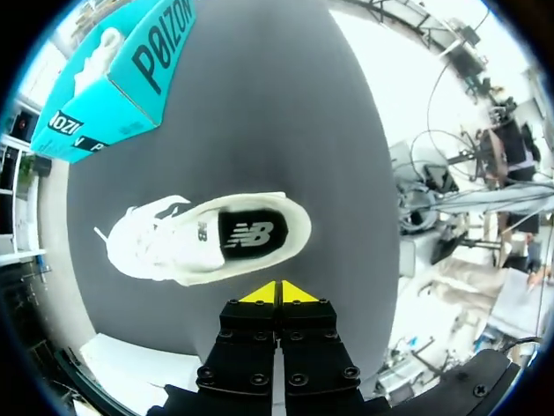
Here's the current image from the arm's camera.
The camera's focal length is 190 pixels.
the point at (397, 266) observed depth = 11.0 inches
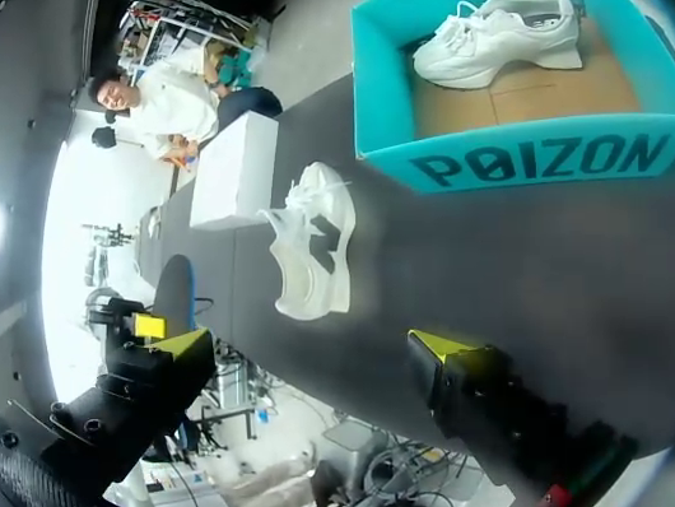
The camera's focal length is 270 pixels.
the point at (101, 184) observed depth = 117.3 inches
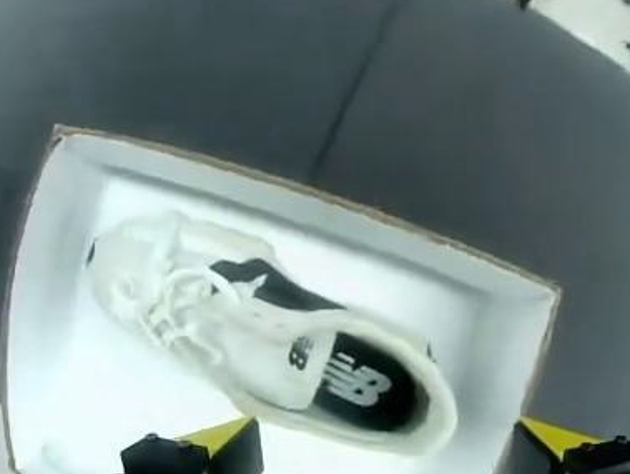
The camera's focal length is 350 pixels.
the point at (205, 90) observed depth = 12.3 inches
